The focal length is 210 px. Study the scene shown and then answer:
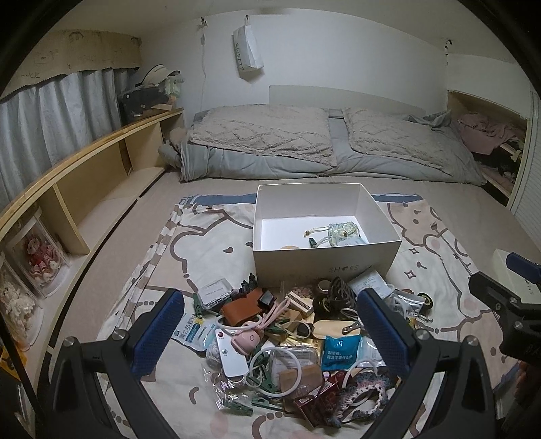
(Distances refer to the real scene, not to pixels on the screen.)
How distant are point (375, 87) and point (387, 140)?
48.3 centimetres

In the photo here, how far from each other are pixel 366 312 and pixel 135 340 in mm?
108

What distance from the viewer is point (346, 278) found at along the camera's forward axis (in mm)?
420

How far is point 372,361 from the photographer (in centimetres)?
26.0

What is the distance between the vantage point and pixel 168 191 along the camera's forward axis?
80.9 centimetres

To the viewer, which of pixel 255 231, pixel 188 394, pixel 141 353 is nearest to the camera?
pixel 141 353

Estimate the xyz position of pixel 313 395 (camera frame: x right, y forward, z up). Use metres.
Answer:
(0.062, 0.216, -0.226)

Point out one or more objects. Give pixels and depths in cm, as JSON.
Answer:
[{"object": "pale drawstring pouch", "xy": [340, 230], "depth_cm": 56.1}, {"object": "small dark clip", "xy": [312, 241], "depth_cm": 51.9}, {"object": "printed blanket", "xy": [210, 240], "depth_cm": 55.9}]

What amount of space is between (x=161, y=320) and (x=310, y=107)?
4.040ft

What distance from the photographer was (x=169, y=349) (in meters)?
0.303

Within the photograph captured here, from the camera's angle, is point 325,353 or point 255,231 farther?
point 255,231

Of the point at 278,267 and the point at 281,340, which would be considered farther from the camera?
the point at 278,267

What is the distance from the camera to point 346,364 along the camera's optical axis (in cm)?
27.5

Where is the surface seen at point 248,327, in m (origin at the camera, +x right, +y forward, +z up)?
(-0.033, 0.308, -0.155)

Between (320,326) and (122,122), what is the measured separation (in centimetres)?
136.4

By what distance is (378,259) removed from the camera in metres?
0.388

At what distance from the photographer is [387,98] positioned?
100.7 centimetres

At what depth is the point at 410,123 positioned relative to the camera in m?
0.942
